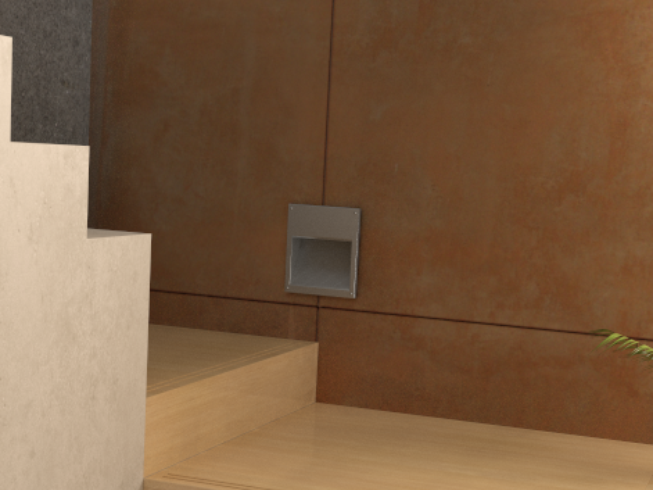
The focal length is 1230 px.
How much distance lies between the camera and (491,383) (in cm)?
343

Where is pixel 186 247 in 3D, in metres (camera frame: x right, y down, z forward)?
(-0.42, 0.01, 3.77)

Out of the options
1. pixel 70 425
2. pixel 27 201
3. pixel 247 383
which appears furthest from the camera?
pixel 247 383

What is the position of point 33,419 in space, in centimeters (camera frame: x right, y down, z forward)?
(-55, 33, 231)

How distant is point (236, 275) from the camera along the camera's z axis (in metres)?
3.72

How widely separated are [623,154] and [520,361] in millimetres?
633

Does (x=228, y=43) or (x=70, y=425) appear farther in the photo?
(x=228, y=43)

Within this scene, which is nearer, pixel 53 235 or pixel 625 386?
pixel 53 235

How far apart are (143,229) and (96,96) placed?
1.43ft

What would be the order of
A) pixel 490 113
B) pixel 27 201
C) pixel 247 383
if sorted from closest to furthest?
pixel 27 201 < pixel 247 383 < pixel 490 113

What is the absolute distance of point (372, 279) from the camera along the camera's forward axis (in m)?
3.56

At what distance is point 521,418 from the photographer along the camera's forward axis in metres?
3.41

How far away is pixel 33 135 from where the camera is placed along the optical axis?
3615 mm

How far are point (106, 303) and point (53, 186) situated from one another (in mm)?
305

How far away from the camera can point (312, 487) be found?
106 inches

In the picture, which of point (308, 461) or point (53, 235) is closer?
point (53, 235)

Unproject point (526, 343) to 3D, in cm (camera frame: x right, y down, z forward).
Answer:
(56, 27, 339)

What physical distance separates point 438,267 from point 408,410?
426mm

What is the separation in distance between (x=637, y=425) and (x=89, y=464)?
154 cm

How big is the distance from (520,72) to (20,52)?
1.40m

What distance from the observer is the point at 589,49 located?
3291mm

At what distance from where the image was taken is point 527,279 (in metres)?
3.38

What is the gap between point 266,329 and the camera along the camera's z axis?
12.1 ft
